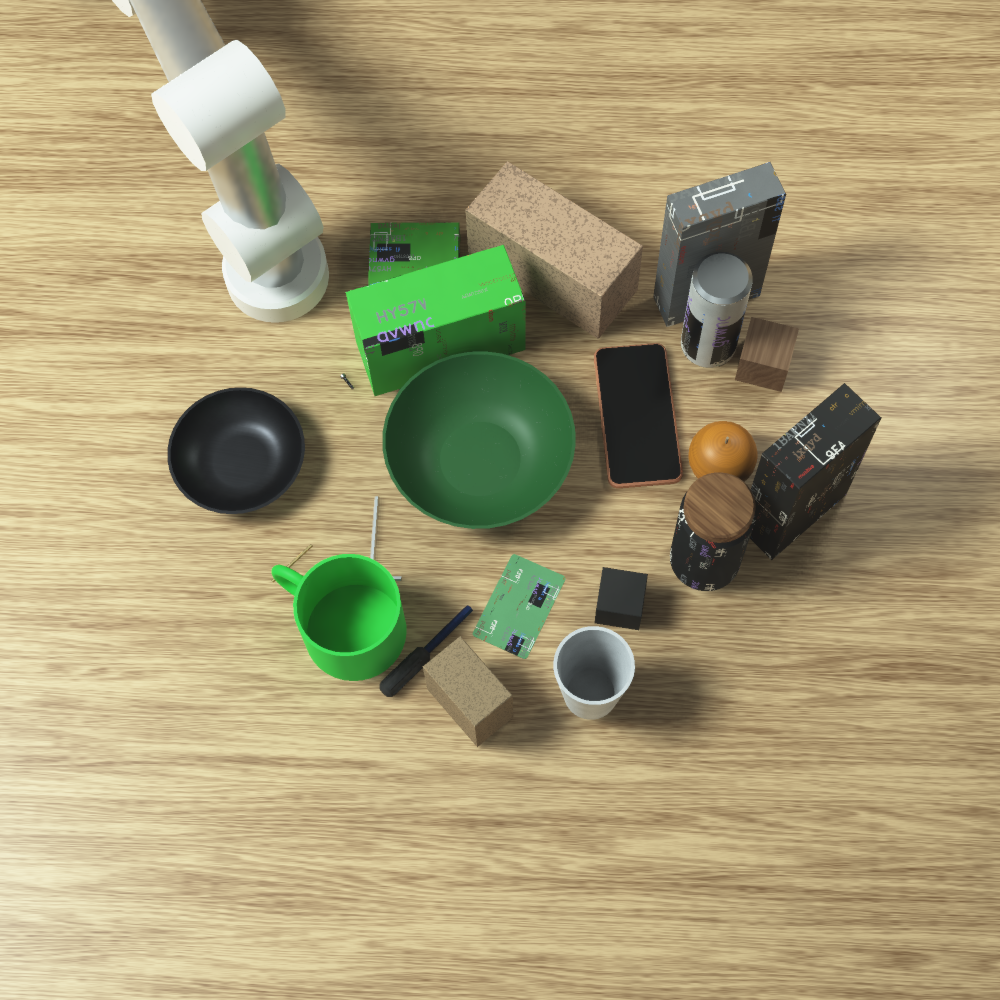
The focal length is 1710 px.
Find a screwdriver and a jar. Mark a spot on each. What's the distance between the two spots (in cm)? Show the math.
Screwdriver: pixel (418, 658), depth ~ 150.5 cm
Jar: pixel (712, 531), depth ~ 141.5 cm
Gap across the image ~ 27.2 cm
Depth gap = 150.5 - 141.5 = 9.0 cm
Total distance = sqrt(gap across the image**2 + depth gap**2) = sqrt(27.2**2 + 9.0**2) = 28.7 cm
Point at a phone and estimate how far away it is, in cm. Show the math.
Pixel: (637, 416)
Opposite edges: (601, 419), (674, 411)
Size in the image = sqrt((674 - 601)**2 + (419 - 411)**2) = 73 px
True size ~ 6.8 cm
Distance from the camera = focal length * true size / size in the image = 1710 * 6.8 / 73 = 159.3 cm
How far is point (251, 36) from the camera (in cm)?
177.1
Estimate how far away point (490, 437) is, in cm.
159.6
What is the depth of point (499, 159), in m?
1.712
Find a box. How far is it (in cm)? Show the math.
Pixel: (717, 227)
Opposite edges: (658, 264), (778, 224)
Size in the image = sqrt((778 - 658)**2 + (264 - 224)**2) = 126 px
True size ~ 11.6 cm
Distance from the camera = focal length * true size / size in the image = 1710 * 11.6 / 126 = 157.4 cm
